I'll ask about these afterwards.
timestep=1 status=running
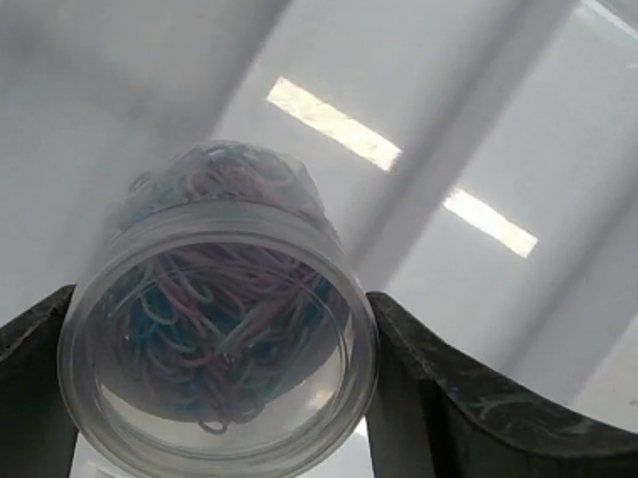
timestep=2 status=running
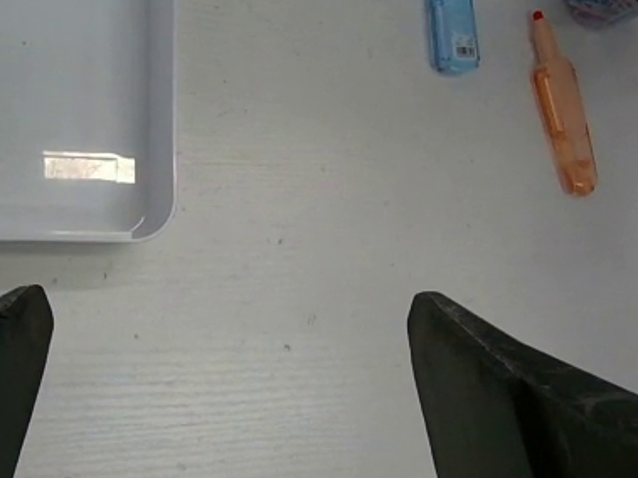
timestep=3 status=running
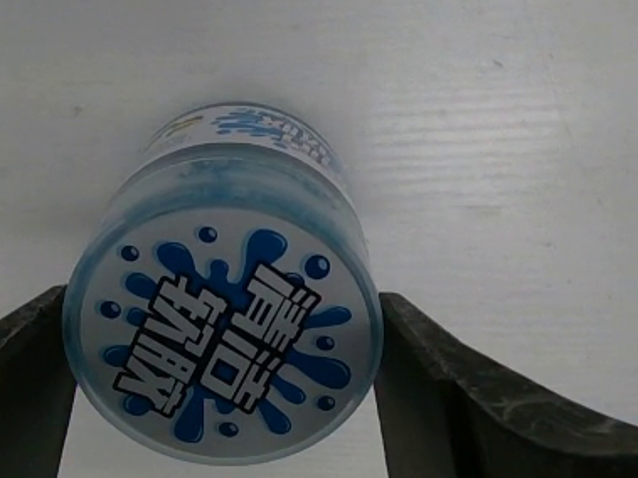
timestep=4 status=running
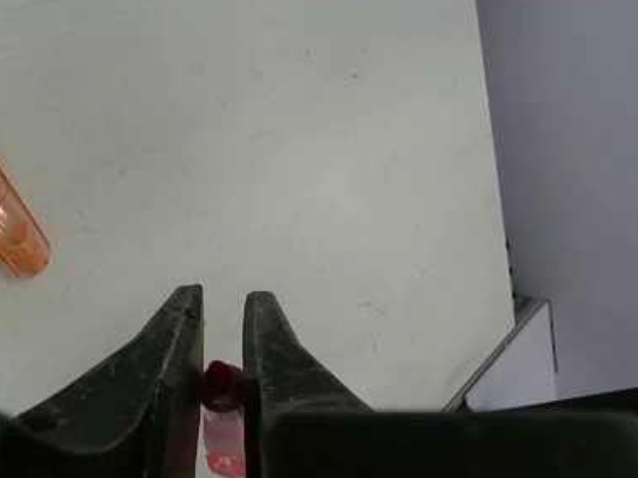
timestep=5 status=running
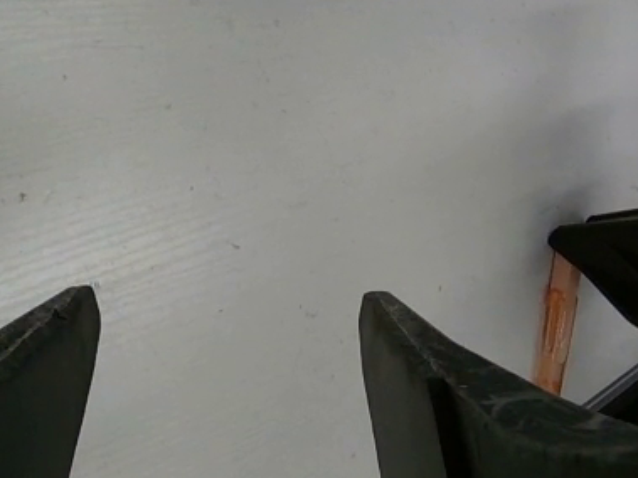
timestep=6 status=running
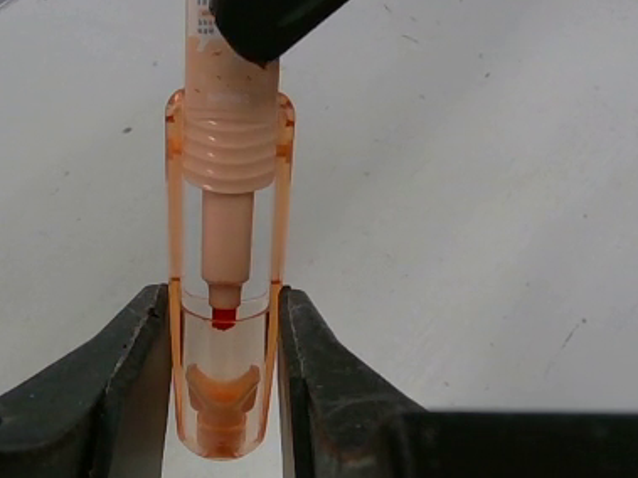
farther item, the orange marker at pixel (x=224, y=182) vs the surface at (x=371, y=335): the surface at (x=371, y=335)
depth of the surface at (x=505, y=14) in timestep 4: 63.0 cm
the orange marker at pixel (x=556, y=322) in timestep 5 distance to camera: 45.9 cm
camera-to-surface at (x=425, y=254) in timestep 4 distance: 54.7 cm
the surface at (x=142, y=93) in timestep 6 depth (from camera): 50.1 cm
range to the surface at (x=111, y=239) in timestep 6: 42.3 cm
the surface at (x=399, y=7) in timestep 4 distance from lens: 49.5 cm
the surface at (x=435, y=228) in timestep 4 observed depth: 55.8 cm
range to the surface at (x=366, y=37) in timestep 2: 37.1 cm
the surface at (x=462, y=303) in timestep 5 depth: 39.6 cm
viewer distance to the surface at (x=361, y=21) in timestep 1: 25.0 cm
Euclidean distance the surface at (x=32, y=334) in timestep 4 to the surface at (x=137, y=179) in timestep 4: 9.0 cm
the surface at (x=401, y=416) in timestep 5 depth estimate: 11.0 cm
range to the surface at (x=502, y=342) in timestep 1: 29.3 cm
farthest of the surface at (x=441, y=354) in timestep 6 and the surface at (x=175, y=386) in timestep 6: the surface at (x=441, y=354) in timestep 6
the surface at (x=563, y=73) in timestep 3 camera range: 19.2 cm
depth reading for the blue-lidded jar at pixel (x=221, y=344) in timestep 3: 12.9 cm
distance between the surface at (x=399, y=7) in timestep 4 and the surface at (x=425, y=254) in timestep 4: 19.3 cm
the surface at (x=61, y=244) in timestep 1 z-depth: 24.9 cm
